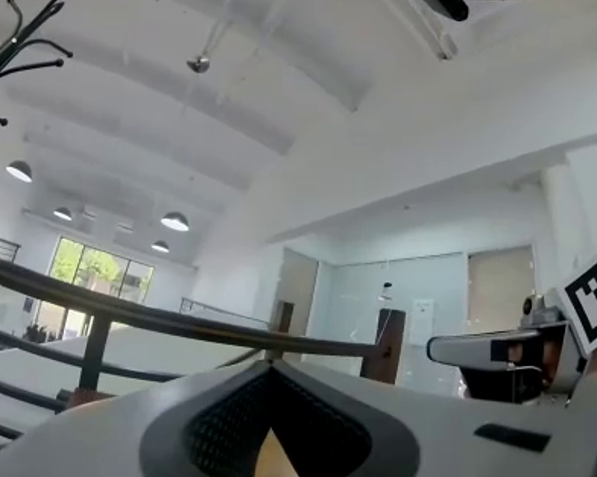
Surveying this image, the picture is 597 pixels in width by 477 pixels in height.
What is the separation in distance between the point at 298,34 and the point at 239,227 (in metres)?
3.421

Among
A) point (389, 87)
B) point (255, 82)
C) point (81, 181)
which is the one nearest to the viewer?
point (389, 87)

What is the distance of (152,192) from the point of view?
4.902 meters

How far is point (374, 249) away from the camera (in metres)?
4.307

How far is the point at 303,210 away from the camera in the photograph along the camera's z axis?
9.501ft

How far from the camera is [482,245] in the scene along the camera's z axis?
9.813ft

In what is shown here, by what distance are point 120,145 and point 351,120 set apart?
4306 millimetres

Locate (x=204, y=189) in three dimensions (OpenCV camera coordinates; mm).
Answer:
(-2151, -1159, 4989)

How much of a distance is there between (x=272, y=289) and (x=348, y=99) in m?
3.176

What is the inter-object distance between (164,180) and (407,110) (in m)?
4.904

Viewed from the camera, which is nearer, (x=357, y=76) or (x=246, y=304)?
(x=357, y=76)

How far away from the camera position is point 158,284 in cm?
589.3

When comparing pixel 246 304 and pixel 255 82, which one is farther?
pixel 246 304

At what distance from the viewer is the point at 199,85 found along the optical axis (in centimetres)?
276.2

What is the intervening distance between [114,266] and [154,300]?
4.936ft

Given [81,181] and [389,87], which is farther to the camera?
[81,181]

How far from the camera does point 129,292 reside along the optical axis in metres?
5.463

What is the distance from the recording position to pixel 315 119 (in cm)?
322.2

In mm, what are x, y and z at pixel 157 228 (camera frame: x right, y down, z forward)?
(-4058, -312, 5930)

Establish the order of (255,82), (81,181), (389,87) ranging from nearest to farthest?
(389,87), (255,82), (81,181)

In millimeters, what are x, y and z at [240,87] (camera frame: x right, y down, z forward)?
(-746, -2085, 2788)

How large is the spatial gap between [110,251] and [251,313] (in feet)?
15.810

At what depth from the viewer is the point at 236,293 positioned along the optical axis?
4276 mm
